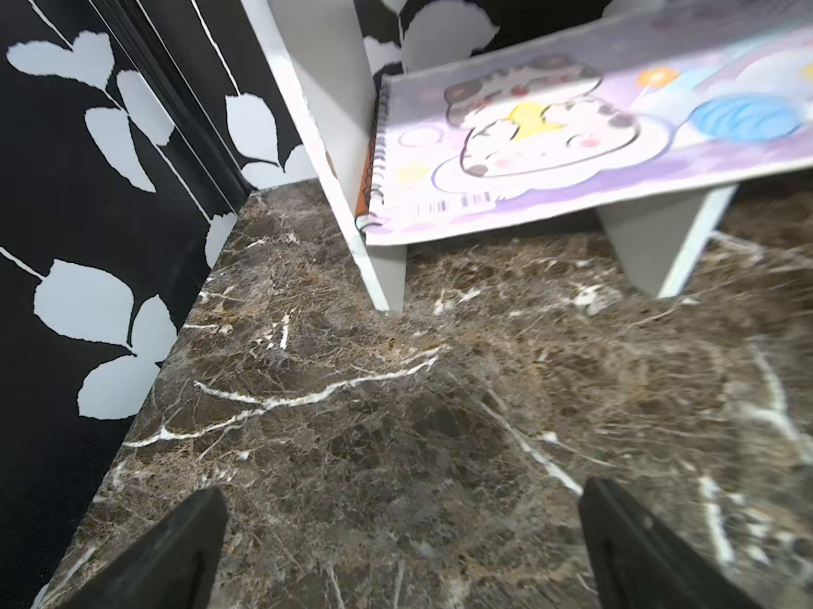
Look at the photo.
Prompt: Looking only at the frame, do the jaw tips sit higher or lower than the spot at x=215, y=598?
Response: higher

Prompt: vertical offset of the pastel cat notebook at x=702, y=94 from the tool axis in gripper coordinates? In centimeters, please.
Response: up by 9.6 cm

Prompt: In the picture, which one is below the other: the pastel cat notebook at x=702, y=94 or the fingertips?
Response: the fingertips

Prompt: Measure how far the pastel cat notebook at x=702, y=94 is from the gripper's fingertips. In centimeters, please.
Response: about 23.3 cm

